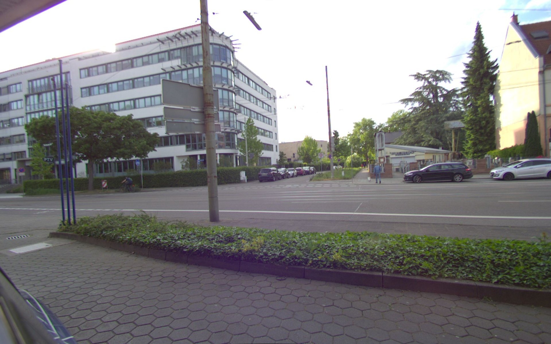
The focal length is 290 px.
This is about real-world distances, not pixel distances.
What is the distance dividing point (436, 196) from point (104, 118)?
31.4 metres

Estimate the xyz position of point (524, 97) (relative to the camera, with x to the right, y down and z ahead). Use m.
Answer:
(26.01, -7.38, 29.41)

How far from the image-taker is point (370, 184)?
24628mm

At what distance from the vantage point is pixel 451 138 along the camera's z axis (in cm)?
6758

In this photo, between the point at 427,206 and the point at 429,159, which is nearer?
the point at 427,206

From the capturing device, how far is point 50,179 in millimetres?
46440

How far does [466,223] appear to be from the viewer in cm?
777

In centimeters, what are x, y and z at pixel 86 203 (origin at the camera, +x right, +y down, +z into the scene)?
(-1329, 227, 2059)

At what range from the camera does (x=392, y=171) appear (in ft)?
92.2

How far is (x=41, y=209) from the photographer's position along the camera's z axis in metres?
17.8

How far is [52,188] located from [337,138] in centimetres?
3999

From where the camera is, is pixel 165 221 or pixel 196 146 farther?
pixel 196 146

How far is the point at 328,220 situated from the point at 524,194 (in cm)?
940

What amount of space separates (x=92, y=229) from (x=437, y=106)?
83023 mm

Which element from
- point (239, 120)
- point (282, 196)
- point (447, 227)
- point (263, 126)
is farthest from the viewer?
point (263, 126)

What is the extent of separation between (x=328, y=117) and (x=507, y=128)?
72.4 feet

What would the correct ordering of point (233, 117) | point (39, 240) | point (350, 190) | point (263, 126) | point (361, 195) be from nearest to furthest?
1. point (39, 240)
2. point (361, 195)
3. point (350, 190)
4. point (233, 117)
5. point (263, 126)

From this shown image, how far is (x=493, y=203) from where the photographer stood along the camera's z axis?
10518 mm

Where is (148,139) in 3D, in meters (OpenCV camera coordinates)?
(-14.22, -3.52, 33.06)

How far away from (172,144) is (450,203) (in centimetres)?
3865

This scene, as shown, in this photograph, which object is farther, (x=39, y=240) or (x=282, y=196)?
(x=282, y=196)

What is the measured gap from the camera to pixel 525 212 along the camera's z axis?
8.76 m

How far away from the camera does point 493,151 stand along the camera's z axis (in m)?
35.1
